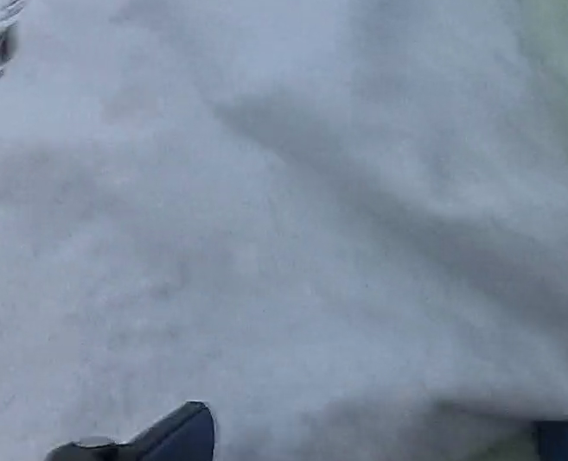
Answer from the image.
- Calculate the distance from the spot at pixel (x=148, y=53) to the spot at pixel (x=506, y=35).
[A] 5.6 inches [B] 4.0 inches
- [A] 5.6 inches
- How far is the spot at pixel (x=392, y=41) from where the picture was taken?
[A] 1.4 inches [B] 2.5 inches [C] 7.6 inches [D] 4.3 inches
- [C] 7.6 inches
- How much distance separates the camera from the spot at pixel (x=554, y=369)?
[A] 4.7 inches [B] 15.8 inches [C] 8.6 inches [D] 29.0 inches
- [A] 4.7 inches
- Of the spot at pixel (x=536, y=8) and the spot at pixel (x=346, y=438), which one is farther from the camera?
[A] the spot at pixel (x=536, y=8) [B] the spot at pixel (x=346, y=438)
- [A] the spot at pixel (x=536, y=8)
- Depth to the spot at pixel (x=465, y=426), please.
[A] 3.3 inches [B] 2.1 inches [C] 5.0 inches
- [C] 5.0 inches
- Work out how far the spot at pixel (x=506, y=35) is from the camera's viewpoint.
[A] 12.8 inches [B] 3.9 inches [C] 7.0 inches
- [C] 7.0 inches
